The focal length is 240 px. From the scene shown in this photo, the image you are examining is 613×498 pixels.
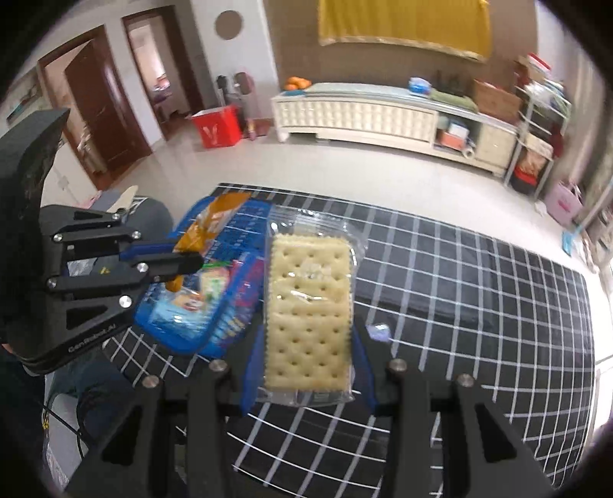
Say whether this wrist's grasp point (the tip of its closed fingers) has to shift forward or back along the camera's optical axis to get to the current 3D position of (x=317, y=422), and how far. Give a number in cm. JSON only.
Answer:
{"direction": "forward", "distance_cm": 12.1}

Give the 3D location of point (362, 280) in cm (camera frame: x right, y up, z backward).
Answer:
(8.8, -3.2, -37.0)

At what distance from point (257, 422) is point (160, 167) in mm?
2357

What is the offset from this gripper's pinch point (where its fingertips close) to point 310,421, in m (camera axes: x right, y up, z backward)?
(0.002, -0.171, -0.123)

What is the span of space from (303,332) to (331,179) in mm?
1270

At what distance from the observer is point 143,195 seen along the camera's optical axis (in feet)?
5.106

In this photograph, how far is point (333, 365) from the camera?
4.02 inches

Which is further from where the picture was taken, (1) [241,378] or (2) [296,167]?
(2) [296,167]

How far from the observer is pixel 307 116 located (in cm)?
139.8

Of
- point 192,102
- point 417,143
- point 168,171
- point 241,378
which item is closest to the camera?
point 241,378

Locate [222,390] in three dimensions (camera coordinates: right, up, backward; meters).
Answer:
(-0.029, -0.044, -0.067)

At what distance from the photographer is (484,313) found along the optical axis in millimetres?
300

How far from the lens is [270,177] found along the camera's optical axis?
135.3 centimetres

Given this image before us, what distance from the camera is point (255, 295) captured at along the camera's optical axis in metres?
0.341

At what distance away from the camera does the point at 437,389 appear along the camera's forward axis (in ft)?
0.216

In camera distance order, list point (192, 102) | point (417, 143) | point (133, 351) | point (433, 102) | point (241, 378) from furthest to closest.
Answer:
point (192, 102) > point (417, 143) > point (433, 102) > point (133, 351) > point (241, 378)

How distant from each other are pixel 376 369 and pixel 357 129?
1599mm

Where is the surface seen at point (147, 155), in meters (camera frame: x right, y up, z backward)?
(-1.945, 1.282, -2.151)

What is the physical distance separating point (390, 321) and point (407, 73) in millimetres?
1686

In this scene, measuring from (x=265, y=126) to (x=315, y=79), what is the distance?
617 mm

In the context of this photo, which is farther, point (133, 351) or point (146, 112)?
point (146, 112)

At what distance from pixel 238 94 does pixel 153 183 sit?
1077 millimetres

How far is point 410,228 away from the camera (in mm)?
425

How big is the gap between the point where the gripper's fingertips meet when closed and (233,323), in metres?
0.201

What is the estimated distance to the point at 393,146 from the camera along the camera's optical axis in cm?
135.2

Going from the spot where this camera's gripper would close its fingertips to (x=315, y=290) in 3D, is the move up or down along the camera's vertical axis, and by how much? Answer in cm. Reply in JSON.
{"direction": "up", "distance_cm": 2.2}

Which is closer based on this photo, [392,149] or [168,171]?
[392,149]
